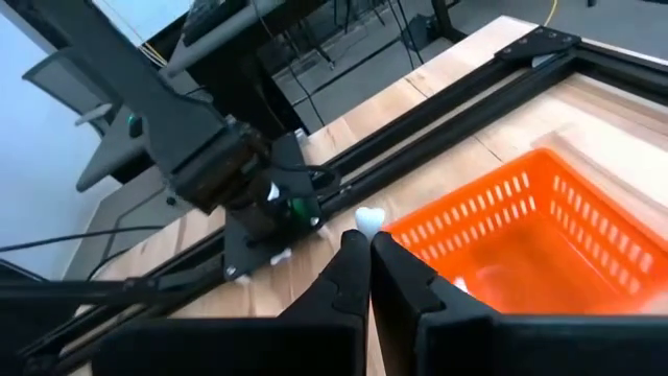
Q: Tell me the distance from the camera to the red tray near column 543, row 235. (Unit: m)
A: ~0.251 m
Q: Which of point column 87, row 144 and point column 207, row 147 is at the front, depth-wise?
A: point column 207, row 147
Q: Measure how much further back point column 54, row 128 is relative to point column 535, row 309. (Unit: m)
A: ~2.368 m
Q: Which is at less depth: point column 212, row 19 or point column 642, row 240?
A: point column 642, row 240
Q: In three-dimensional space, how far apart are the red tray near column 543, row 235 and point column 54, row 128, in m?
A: ~3.363 m
